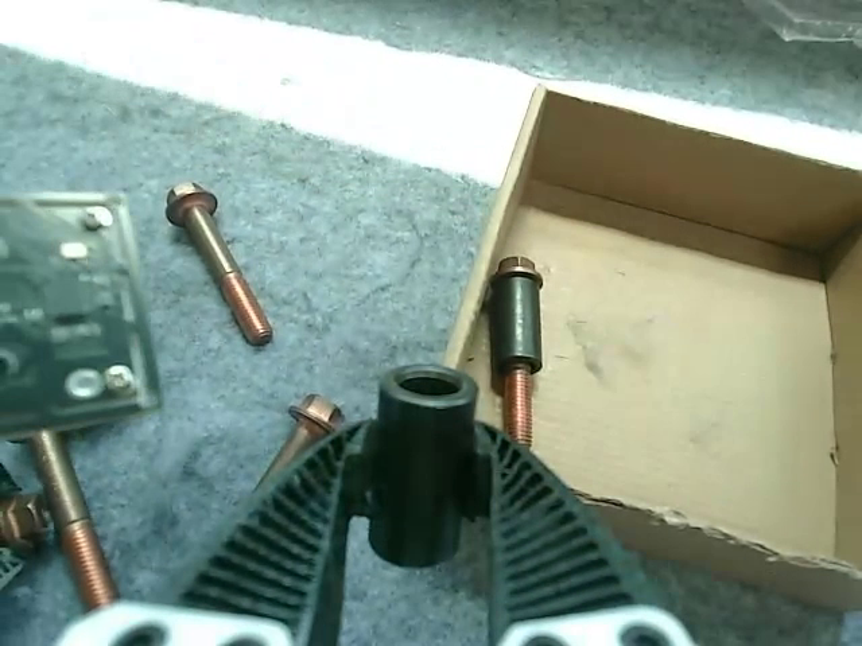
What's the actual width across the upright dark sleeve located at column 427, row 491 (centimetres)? Approx. 2.1 centimetres.
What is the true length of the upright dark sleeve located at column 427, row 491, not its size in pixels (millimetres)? Approx. 39 millimetres.
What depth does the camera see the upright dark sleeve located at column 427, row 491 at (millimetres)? Approx. 114 millimetres.
